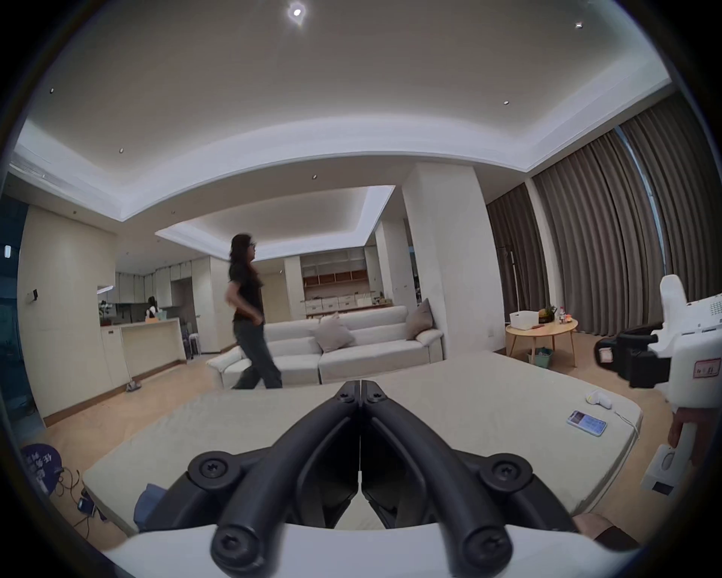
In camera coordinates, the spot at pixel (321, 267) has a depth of 598.2 cm.
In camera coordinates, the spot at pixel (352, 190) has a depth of 333.3 cm.
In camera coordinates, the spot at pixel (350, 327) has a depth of 268.9 cm.
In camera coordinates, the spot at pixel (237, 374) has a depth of 197.9 cm.
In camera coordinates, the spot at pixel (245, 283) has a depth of 144.0 cm.
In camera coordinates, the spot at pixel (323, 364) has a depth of 209.0 cm.
